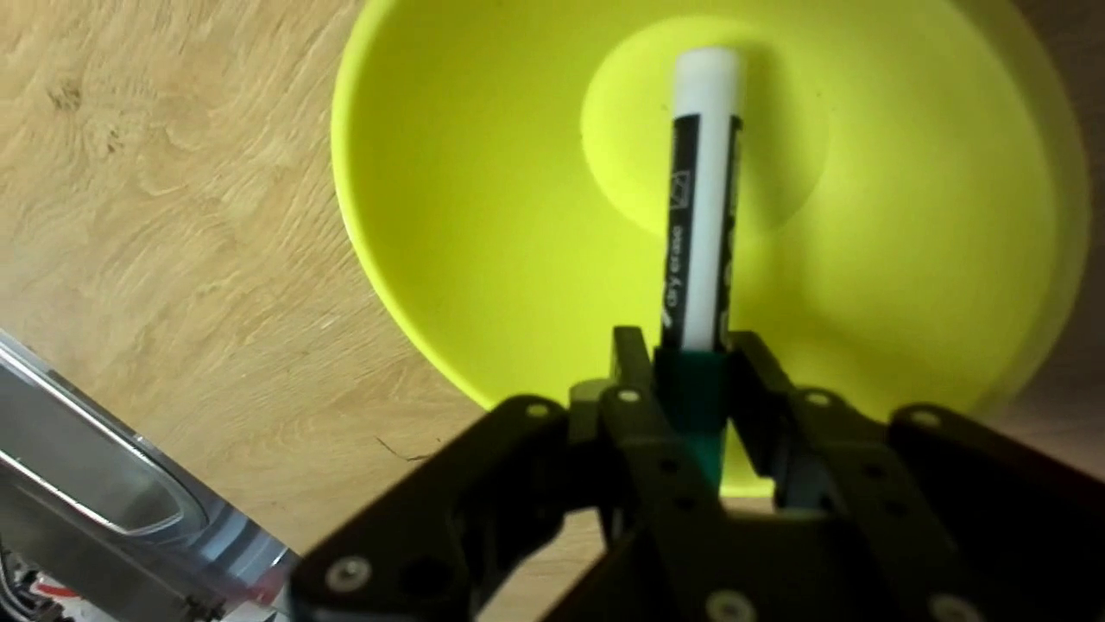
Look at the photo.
What's the minimum gripper opening that fits around the marker located at (711, 66)? Tell me briefly.
=> Width-wise, the marker located at (711, 66) comes in at 1.6 cm.
Looking at this picture, how long is the marker located at (711, 66)? Tell me briefly.
=> The maximum extent of the marker located at (711, 66) is roughly 7.5 cm.
